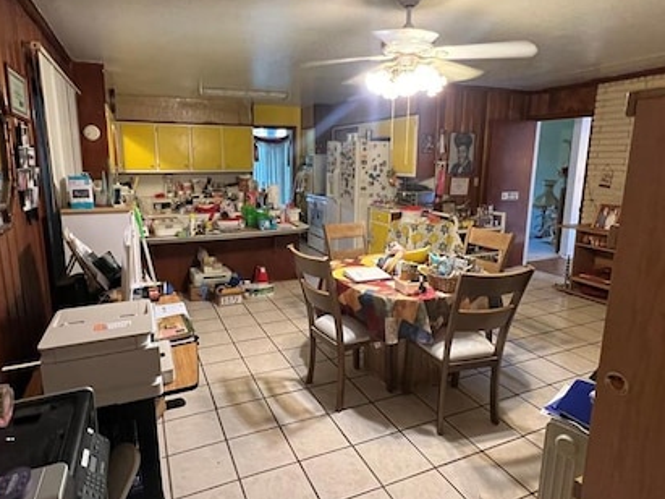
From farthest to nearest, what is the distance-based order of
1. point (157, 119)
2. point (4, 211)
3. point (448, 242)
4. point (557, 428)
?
point (157, 119), point (448, 242), point (4, 211), point (557, 428)

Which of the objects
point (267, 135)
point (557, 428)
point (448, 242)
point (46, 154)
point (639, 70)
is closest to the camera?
point (557, 428)

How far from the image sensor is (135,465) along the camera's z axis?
114 centimetres

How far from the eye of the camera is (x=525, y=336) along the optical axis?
3608 mm

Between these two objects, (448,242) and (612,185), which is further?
(612,185)

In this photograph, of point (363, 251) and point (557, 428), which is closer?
point (557, 428)

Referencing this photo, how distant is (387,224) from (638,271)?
3845 millimetres

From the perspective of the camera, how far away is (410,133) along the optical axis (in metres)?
4.85

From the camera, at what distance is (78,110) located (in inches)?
149

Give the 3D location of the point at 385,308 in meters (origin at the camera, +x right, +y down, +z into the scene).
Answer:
(0.29, 0.33, 2.36)

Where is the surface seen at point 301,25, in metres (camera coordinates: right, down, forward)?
(-0.21, -1.44, 2.61)

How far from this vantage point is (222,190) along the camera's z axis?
610cm

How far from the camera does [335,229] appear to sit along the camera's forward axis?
342 cm

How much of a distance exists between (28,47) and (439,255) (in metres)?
2.74

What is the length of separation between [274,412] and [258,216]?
2636mm

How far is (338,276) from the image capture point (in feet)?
8.93

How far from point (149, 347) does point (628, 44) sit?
3877 mm

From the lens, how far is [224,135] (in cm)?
574

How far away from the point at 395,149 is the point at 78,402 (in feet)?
15.0

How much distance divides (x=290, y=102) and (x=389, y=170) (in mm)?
1849

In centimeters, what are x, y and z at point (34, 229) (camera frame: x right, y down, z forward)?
(-171, -12, 229)

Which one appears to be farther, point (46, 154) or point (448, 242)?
point (448, 242)

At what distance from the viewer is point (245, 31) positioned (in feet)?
8.95
